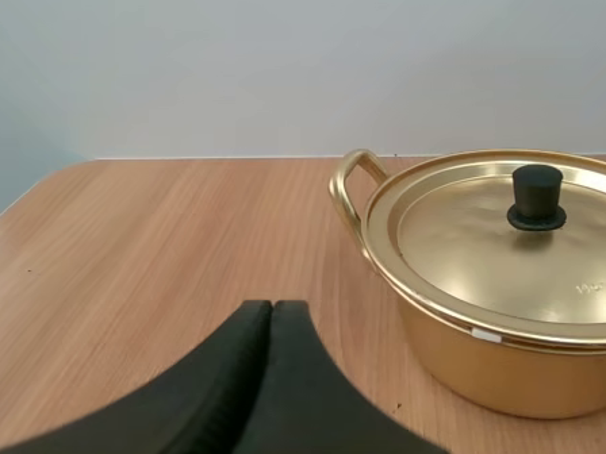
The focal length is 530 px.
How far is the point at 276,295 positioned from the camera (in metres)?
0.349

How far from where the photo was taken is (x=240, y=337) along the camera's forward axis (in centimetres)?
10.3

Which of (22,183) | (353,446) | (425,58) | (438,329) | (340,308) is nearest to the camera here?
(353,446)

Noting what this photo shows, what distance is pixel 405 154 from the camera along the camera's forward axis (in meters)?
0.490

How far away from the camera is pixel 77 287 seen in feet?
1.244

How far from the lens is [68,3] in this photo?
17.99 inches

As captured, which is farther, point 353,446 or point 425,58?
point 425,58

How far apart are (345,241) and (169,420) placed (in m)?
0.325

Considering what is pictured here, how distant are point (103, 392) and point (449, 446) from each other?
7.25 inches

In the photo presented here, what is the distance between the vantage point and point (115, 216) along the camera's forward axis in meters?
0.453

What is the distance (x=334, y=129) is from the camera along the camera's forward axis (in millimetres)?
487

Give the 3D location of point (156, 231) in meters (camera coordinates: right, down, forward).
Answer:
(-0.117, 0.003, 0.428)

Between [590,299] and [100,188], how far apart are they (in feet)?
1.397

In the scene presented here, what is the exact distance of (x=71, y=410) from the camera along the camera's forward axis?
0.950 ft

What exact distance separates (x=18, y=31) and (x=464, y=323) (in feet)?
1.562

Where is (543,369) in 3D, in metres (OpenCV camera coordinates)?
(0.102, 0.060, 0.221)

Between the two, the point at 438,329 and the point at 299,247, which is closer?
the point at 438,329

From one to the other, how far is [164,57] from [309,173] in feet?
0.552

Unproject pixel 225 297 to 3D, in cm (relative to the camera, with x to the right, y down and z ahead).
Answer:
(-5.0, 4.6, 35.2)

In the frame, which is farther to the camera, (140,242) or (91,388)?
(140,242)

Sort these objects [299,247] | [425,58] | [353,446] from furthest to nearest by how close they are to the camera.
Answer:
[425,58]
[299,247]
[353,446]

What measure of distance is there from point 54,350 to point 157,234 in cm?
12.2

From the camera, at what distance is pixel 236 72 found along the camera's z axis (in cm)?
47.0
